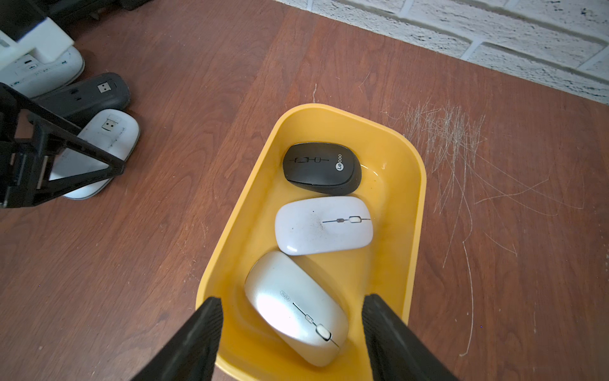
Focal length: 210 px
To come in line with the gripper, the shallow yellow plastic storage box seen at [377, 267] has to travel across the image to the left.
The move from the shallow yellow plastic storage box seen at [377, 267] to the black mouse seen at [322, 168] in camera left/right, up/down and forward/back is 5.9 cm left, 10.3 cm up and 1.5 cm forward.
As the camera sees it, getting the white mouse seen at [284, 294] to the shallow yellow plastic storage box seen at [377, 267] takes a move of 10.1 cm right, 1.3 cm up and 2.9 cm forward.
